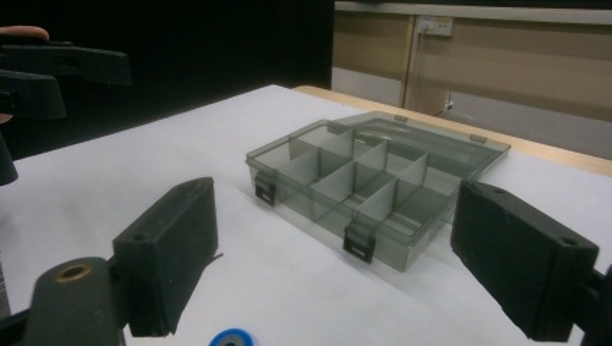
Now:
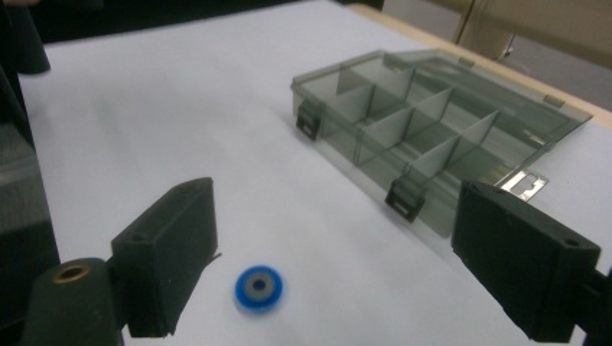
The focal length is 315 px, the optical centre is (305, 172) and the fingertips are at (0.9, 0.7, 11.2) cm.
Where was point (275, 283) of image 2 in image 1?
[245, 343]
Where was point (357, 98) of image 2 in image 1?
[306, 162]
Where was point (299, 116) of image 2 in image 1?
[256, 185]
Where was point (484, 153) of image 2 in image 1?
[428, 191]
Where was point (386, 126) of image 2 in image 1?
[333, 181]
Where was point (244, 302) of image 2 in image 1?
out of view
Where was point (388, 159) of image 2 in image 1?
[341, 210]
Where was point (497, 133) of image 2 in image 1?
[433, 172]
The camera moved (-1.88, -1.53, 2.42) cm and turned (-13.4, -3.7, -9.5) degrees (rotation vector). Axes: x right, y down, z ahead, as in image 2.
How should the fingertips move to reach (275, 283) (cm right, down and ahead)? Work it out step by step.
In image 1: (245, 343)
Lens distortion: small
With the camera's turn undone = (245, 343) rotated by (13.4, 3.7, 9.5) degrees = (251, 247)
Shift in y = 247 − 283 = -36 px
Pixels from centre = 247 − 172 = 75 px
Depth = (focal length × move down − pixels from centre × move ahead) ÷ shift = (315 × (-1.53) − 75 × 2.42) ÷ (-36) = (-481.95 − 181.5) ÷ (-36) = -663.45 ÷ (-36) = 18.4 cm
Right of the camera = (x − centre x) × depth ÷ focal length = (275 − 305) × 18.4 ÷ 315 = -1.8 cm
Down from the camera = (y − centre y) × depth ÷ focal length = (283 − 172) × 18.4 ÷ 315 = 6.5 cm
From the fingertips = (right, down, depth) − fingertips = (-1.8, 6.5, 18.4) − (0.9, 0.7, 11.2) = (-2.7, 5.8, 7.2) cm
Would the fingertips close on that exact spot? no
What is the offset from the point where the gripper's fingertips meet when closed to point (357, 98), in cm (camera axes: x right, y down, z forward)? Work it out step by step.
In image 1: (306, 162)
Lens distortion: small
With the camera's turn undone = (306, 162) rotated by (13.4, 3.7, 9.5) degrees = (335, 89)
Shift in x = 335 − 357 = -22 px
Pixels from centre = 335 − 305 = 30 px
Depth = (focal length × move right − pixels from centre × move ahead) ÷ shift = (315 × (-1.88) − 30 × 2.42) ÷ (-22) = (-592.2 − 72.6) ÷ (-22) = -664.8 ÷ (-22) = 30.2 cm
Right of the camera = (x − centre x) × depth ÷ focal length = (357 − 305) × 30.2 ÷ 315 = 5.0 cm
Down from the camera = (y − centre y) × depth ÷ focal length = (98 − 172) × 30.2 ÷ 315 = -7.1 cm
From the fingertips = (right, down, depth) − fingertips = (5.0, -7.1, 30.2) − (0.9, 0.7, 11.2) = (4.1, -7.8, 19.0) cm
Would the fingertips close on that exact spot? no
